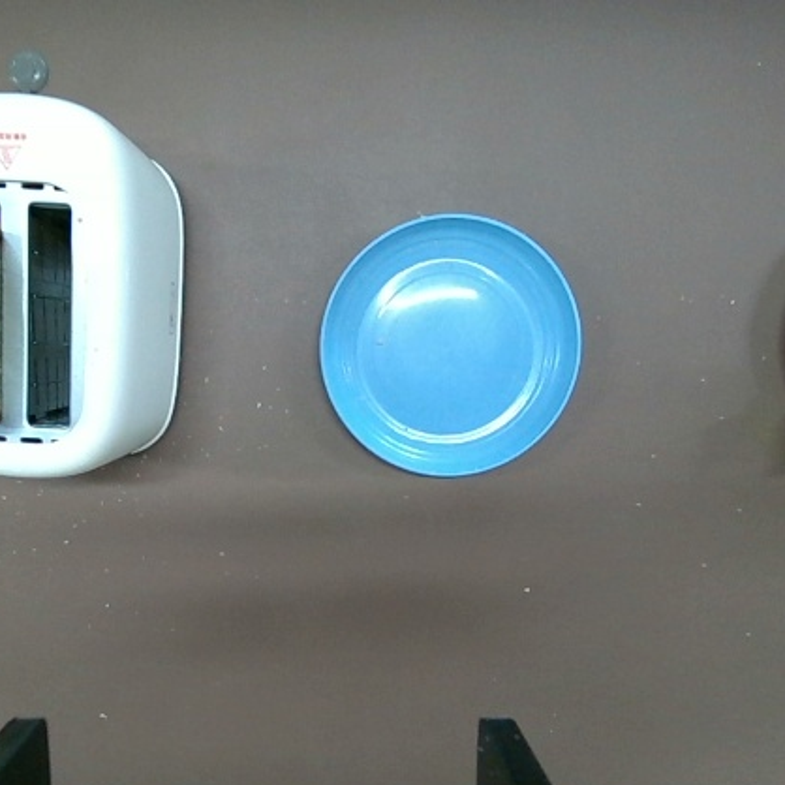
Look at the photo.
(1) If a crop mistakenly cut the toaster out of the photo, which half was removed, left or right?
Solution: Left.
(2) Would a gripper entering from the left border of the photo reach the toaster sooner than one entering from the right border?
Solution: Yes.
